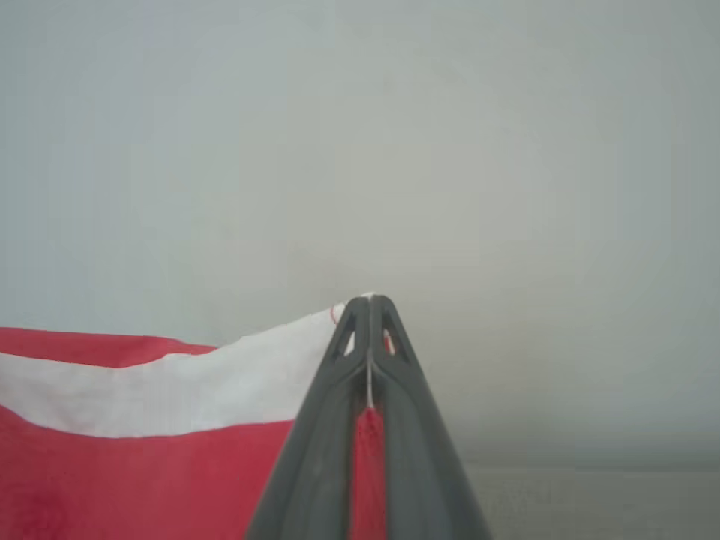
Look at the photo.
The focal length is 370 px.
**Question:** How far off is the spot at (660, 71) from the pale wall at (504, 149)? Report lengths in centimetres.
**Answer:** Best guess: 12.6 centimetres.

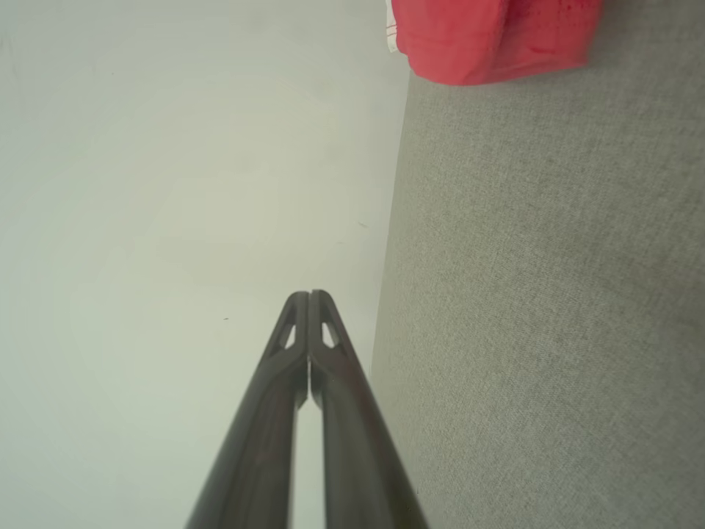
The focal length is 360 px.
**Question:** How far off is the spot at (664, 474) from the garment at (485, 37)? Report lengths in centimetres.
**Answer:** Best guess: 17.3 centimetres.

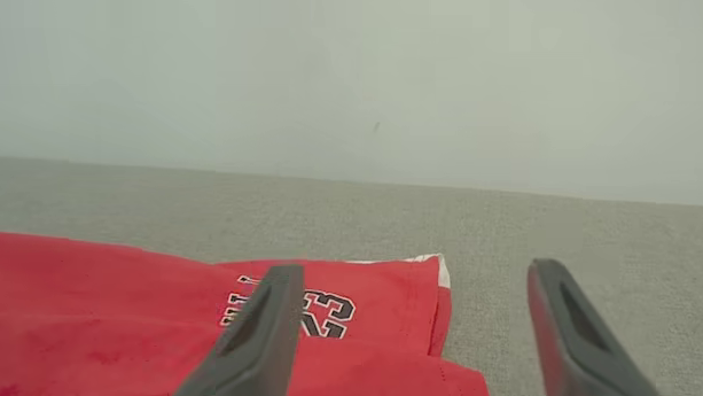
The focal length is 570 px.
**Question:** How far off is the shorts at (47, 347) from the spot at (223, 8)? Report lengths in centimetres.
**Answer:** Best guess: 45.4 centimetres.

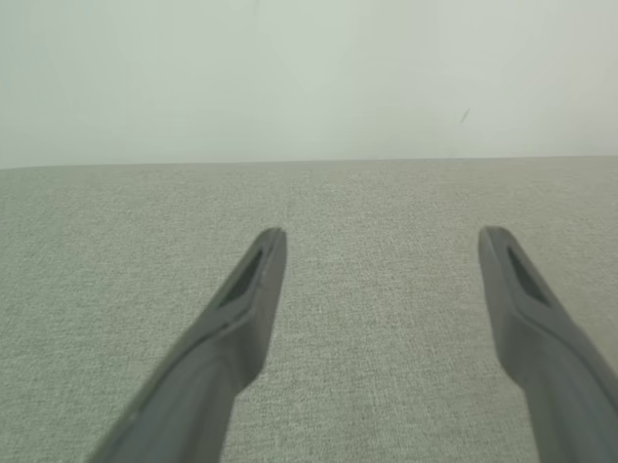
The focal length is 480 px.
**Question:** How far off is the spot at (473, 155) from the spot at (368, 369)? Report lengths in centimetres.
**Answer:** Best guess: 50.4 centimetres.

